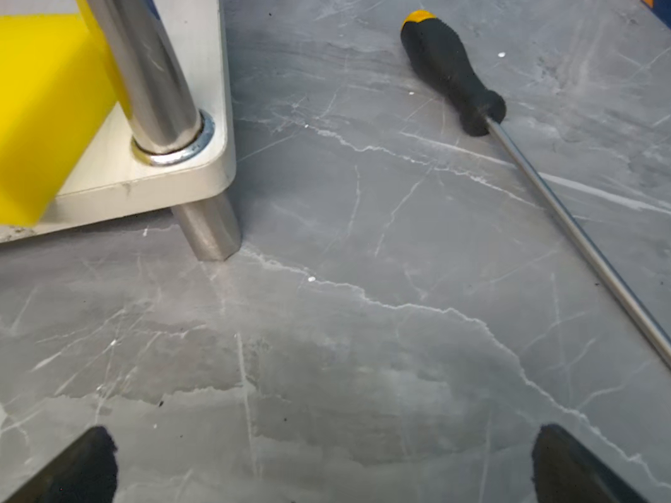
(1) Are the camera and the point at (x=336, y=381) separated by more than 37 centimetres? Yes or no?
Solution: no
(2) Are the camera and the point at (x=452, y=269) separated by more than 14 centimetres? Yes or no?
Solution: yes
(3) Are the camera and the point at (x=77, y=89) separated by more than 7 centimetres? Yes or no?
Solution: yes
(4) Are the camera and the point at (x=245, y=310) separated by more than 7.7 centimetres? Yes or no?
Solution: yes
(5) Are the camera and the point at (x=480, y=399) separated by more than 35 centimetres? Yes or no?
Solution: no
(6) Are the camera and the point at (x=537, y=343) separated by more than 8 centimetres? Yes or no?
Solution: yes
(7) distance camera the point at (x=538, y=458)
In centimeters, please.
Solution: 9.9 centimetres
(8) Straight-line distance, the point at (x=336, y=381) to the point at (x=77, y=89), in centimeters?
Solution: 13.9 centimetres
